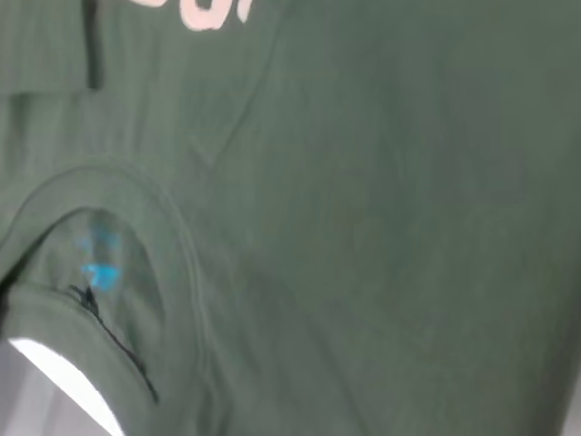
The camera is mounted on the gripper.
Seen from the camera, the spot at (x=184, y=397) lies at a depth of 0.295 metres.
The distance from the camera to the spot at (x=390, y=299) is 0.244 metres.
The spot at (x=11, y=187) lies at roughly 0.394 metres from the camera.
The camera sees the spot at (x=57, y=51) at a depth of 0.367 metres.
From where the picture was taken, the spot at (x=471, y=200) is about 0.226 metres away.
